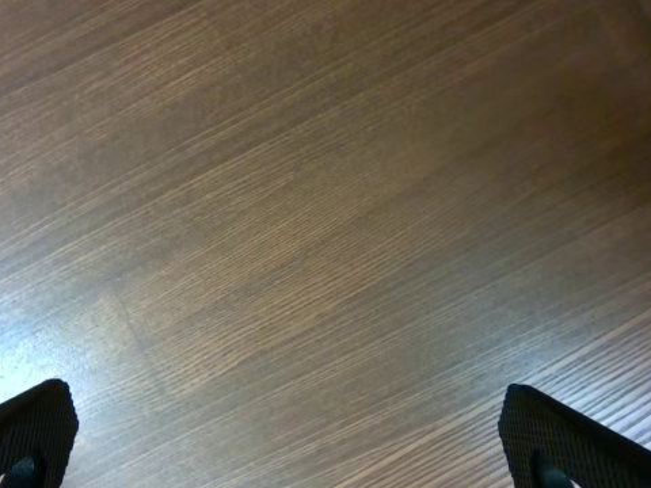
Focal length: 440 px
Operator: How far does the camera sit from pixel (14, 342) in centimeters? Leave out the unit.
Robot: 32.1
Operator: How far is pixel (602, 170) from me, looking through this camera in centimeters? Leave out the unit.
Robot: 35.1
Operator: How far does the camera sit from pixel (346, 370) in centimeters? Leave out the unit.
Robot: 34.0
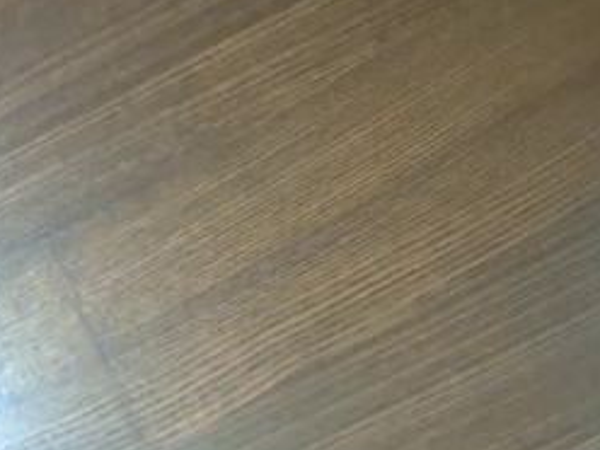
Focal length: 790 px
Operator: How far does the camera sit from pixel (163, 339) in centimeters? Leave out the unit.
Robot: 34.9
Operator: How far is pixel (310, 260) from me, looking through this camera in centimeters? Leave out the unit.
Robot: 34.0
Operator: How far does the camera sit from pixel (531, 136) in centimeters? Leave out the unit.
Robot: 32.6
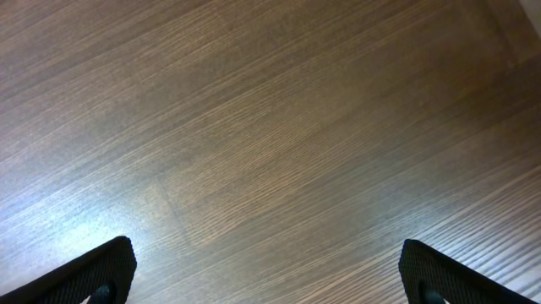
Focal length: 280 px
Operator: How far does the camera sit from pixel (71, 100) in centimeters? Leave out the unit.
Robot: 33.8
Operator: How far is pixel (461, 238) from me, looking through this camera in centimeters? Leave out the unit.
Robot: 33.5
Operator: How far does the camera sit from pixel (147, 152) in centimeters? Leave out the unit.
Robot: 33.8
